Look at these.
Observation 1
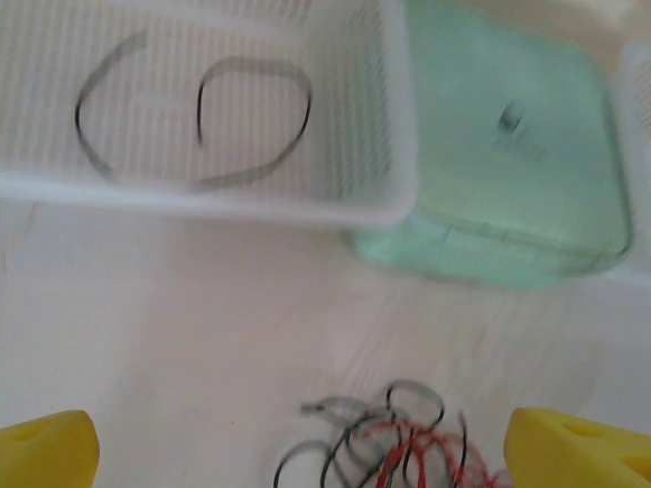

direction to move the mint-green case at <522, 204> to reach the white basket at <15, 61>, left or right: left
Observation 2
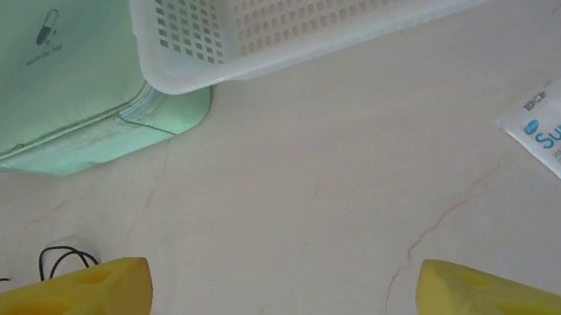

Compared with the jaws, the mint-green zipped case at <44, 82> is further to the left in the image.
